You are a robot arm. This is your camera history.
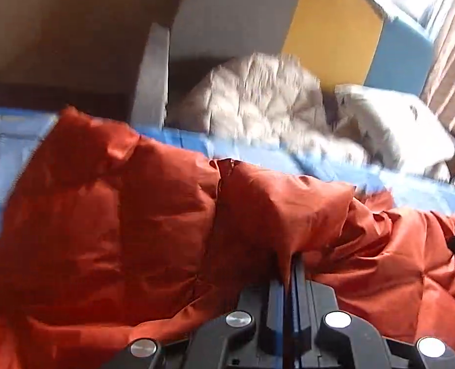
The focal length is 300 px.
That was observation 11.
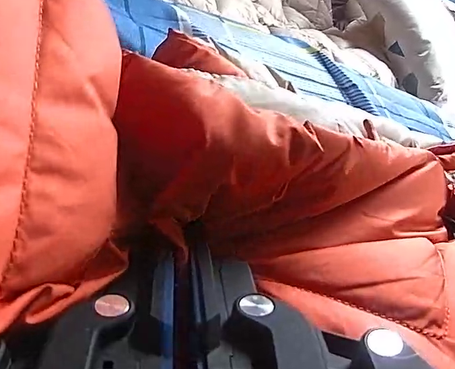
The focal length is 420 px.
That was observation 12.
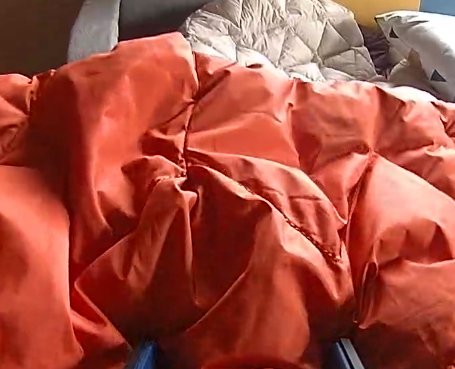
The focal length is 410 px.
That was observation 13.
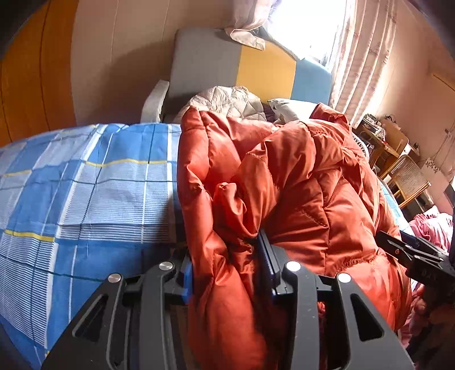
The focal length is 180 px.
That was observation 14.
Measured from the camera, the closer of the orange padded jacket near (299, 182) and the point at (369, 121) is the orange padded jacket near (299, 182).
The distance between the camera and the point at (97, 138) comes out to 30.4cm.
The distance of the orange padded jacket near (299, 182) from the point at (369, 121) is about 198.0cm.
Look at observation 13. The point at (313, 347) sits 10.6cm from the camera.
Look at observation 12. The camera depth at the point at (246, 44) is 27.8cm.
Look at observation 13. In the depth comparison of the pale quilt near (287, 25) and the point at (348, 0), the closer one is the pale quilt near (287, 25).
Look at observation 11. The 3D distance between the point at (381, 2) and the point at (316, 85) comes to 48.4cm.
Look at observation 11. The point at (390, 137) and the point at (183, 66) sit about 65.2cm from each other.
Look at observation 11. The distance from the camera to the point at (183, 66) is 89.5cm.
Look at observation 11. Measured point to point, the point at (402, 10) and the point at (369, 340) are 162.8cm apart.
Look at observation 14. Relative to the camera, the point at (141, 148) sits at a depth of 31.1cm.
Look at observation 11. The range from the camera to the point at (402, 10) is 114.6cm.
